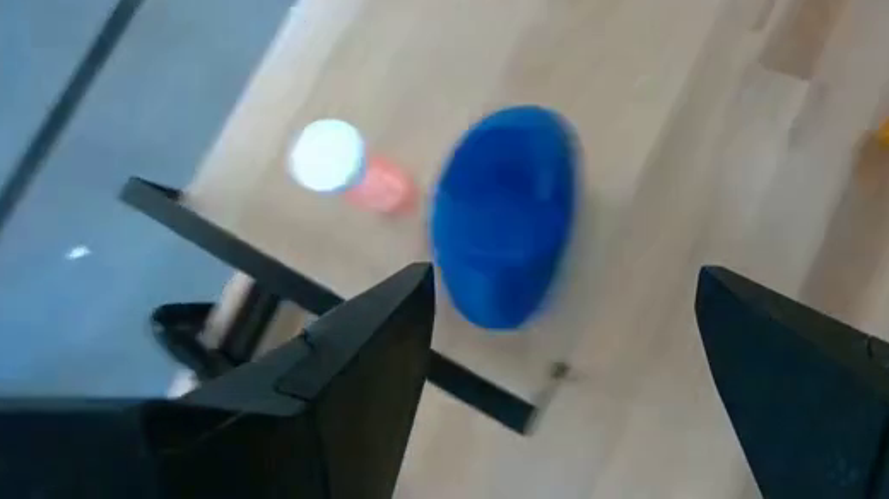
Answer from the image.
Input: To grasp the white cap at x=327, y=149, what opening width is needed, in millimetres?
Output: 27
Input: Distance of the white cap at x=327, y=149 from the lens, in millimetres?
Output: 195
